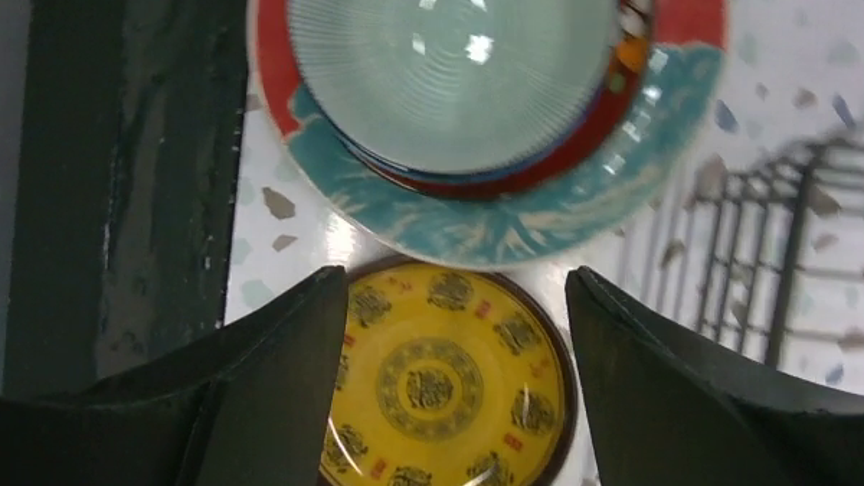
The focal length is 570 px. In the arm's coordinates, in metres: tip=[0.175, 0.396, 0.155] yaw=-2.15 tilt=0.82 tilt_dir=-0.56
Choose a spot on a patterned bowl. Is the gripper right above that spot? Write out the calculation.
Patterned bowl: at (452, 0)
Where the gripper would land: (461, 237)
Gap right in the image ~ -0.003 m
Gap up in the image ~ 0.092 m
Image right, in the arm's axes = (cos(yaw), sin(yaw)) = (cos(-2.15), sin(-2.15)) = (-0.547, -0.837)
Image up, in the arm's axes = (-sin(yaw), cos(yaw)) = (0.837, -0.547)
Move = gap right * image right + gap up * image up = -0.003 * (-0.547, -0.837) + 0.092 * (0.837, -0.547) = (0.079, -0.048) m
New position = tip + move = (0.175, 0.396) + (0.079, -0.048) = (0.254, 0.348) m
Length of the move = sqrt(0.079**2 + (-0.048)**2) = 0.092 m
Lined up (within 0.02 m)? 0.092 >= 0.02, so no
